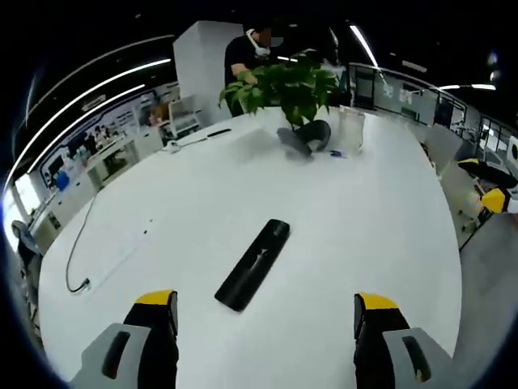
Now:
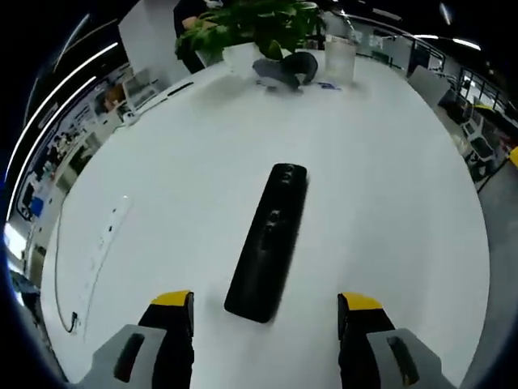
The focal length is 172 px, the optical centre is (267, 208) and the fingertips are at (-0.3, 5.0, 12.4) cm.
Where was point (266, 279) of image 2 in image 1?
[245, 286]
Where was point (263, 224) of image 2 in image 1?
[253, 255]
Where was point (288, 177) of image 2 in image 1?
[276, 230]
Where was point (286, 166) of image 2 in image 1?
[276, 222]
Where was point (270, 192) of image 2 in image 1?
[263, 237]
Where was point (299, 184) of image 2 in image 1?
[283, 235]
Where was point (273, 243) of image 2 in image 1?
[256, 267]
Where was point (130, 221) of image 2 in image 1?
[160, 232]
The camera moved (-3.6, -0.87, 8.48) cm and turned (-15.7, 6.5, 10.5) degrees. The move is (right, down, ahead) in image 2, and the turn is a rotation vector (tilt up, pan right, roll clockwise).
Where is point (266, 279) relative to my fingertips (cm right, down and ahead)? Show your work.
Same point in image 1: (245, 286)
Lens distortion: too large to triangulate
Estimated depth ≈ 12.6 cm
Right of the camera ≈ -0.1 cm
Down from the camera ≈ 5.5 cm
Offset = (right, down, depth) - fingertips = (-0.1, 5.5, 12.6) - (-0.3, 5.0, 12.4) = (0.2, 0.5, 0.2) cm
Between the fingers? yes
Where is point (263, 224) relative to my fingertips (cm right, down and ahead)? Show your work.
Same point in image 1: (253, 255)
Lens distortion: small
With the camera's turn undone = (253, 255) rotated by (15.7, -6.5, -10.5) degrees = (238, 211)
Disparity in x = 238 - 263 = -25 px
Pixels from centre = 238 - 267 = -29 px
Depth = (focal length · move right - pixels from centre · move ahead) / disparity = (172 · (-3.6) - (-29) · 8.48) / (-25) = (-619.2 - (-245.92)) / (-25) = -373.28 / (-25) = 14.9 cm
Right of the camera = (x - centre x) · depth / focal length = (263 - 267) · 14.9 / 172 = -0.3 cm
Down from the camera = (y - centre y) · depth / focal length = (224 - 208) · 14.9 / 172 = 1.4 cm
Offset = (right, down, depth) - fingertips = (-0.3, 1.4, 14.9) - (-0.3, 5.0, 12.4) = (0.0, -3.6, 2.5) cm
Between the fingers? no
